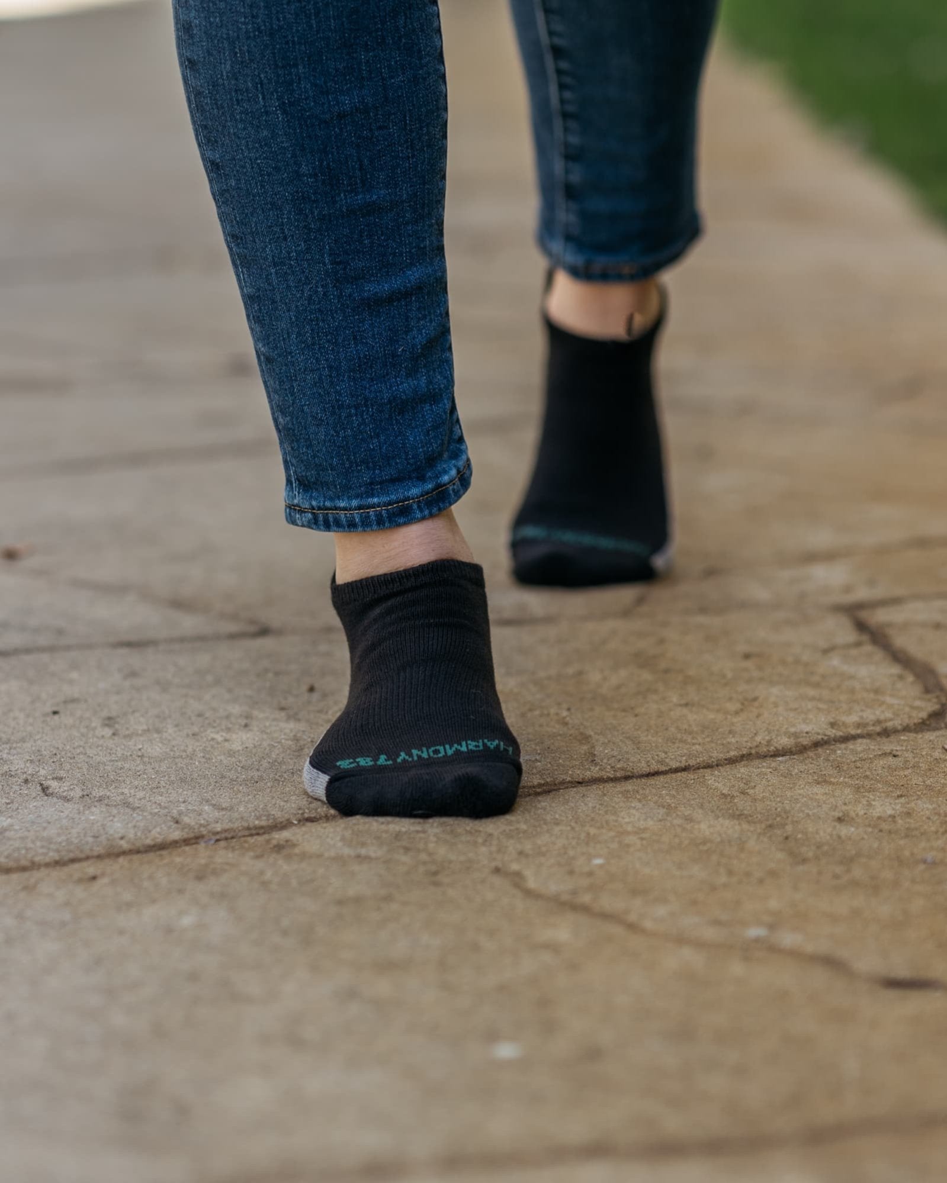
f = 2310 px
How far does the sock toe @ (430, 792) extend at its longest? Roughly 9.1 cm
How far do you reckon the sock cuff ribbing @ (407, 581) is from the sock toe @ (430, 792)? Roughly 11.6 cm
